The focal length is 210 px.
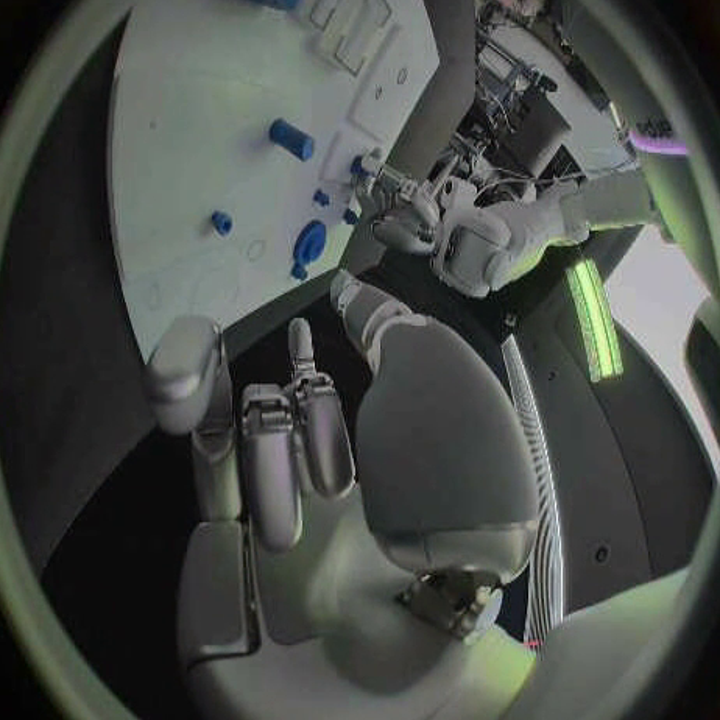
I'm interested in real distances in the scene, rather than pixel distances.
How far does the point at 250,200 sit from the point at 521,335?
3.26 metres

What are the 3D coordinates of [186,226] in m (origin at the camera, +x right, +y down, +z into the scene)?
(-0.121, -0.076, 0.105)

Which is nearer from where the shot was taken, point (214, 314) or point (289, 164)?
point (289, 164)

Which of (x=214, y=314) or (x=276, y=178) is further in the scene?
(x=214, y=314)

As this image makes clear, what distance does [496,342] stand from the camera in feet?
8.23

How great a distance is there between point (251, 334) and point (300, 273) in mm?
112

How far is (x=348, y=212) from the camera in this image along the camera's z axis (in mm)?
324

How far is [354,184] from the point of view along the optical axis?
0.28 meters

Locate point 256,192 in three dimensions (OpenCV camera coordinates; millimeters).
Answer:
(-89, -117, 146)

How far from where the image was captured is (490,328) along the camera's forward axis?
2.48 m

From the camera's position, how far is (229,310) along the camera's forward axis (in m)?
0.22

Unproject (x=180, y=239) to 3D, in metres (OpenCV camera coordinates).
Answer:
(-0.127, -0.070, 0.106)

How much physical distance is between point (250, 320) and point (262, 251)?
3.98 inches

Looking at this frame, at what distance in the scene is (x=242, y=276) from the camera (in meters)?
0.21

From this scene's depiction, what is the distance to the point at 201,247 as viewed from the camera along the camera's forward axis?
0.13 metres

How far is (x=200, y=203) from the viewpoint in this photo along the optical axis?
10.5 centimetres

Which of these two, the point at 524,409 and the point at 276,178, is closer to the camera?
the point at 276,178

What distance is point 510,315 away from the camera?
7.809 ft

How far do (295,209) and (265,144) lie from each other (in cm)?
9.8

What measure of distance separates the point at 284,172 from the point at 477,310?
9.300 feet

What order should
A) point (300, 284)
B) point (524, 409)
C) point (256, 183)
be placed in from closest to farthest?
point (256, 183) → point (300, 284) → point (524, 409)

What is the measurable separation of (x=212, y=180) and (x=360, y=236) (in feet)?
1.30

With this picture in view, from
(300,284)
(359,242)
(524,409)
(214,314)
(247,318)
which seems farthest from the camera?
(524,409)
